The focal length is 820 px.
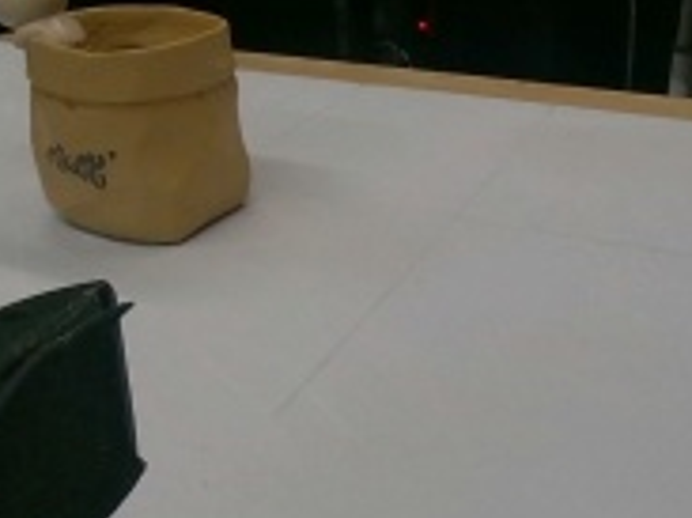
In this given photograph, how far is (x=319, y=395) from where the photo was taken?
24.6 cm

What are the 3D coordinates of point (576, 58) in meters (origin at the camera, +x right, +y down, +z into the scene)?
(0.501, -0.434, 1.738)

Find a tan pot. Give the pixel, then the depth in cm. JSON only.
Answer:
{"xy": [134, 119], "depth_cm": 31.1}

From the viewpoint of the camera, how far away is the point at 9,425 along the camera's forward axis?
0.233 feet

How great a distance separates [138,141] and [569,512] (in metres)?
0.20

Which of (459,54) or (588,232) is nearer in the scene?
(588,232)

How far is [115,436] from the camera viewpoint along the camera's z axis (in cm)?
8.8

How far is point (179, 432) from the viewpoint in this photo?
237 mm

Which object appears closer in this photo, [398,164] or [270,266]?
[270,266]

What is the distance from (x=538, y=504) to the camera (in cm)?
20.0

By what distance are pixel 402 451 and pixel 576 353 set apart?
0.07 m

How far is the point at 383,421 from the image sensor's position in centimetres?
23.3

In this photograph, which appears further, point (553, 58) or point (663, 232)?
point (553, 58)

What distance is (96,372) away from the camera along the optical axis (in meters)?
0.08

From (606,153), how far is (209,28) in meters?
0.19

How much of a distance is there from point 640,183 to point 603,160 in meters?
0.03

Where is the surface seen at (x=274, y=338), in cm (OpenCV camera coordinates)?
(-2.2, 2.6, 27.5)

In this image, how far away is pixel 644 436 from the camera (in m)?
0.22
